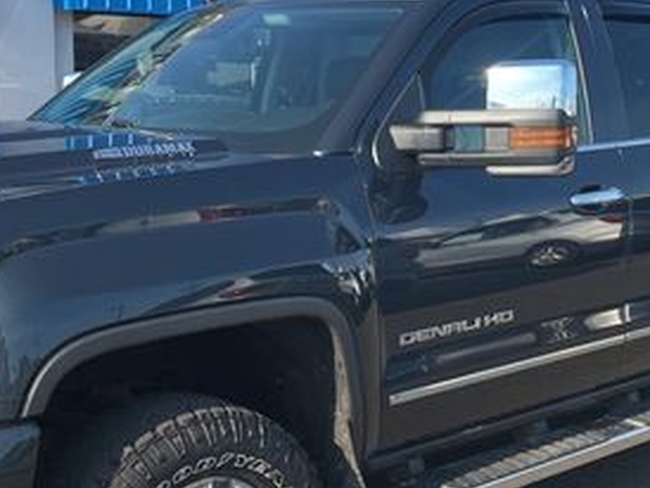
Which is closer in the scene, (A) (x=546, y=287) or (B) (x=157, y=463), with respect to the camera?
(B) (x=157, y=463)

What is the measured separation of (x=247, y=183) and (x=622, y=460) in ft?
9.40

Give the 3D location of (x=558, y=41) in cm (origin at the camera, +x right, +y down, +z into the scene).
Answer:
(80, -70, 409)

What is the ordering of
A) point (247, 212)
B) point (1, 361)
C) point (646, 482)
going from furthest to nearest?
point (646, 482), point (247, 212), point (1, 361)

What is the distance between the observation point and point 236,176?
3061 mm

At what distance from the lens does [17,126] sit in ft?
12.4

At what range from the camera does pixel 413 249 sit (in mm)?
3332

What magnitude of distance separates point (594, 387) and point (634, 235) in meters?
0.55

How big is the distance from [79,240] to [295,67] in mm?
1318

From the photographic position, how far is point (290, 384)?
3.32 metres

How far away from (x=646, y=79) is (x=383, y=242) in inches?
64.3

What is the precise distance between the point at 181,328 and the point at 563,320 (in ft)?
5.00

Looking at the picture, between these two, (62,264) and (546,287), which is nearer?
(62,264)

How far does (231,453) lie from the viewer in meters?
2.92

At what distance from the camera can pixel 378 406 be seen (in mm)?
3323

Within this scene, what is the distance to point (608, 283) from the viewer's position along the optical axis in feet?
13.0

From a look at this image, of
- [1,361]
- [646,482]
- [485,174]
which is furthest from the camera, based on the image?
[646,482]

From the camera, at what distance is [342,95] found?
3482 millimetres

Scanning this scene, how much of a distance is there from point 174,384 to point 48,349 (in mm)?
759

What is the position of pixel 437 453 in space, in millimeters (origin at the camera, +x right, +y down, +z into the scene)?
(364, 680, 3761)

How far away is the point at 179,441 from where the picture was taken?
9.31 feet

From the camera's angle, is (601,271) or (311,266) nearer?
(311,266)

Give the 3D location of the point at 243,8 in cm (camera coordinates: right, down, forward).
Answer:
(-30, -85, 427)
